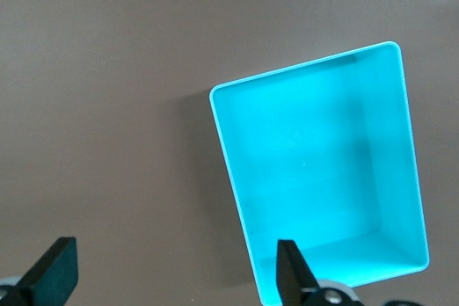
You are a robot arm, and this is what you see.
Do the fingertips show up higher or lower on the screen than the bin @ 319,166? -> lower
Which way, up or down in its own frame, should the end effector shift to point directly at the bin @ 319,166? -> down
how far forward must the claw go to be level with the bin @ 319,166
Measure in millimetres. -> 369 mm
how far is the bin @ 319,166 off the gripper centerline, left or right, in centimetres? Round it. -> right by 20 cm
